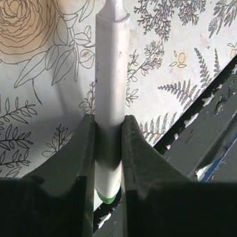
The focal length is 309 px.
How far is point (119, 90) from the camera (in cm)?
11.8
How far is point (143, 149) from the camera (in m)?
0.098
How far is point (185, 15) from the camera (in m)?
0.194
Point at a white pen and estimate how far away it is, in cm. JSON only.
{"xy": [111, 49], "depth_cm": 10.9}
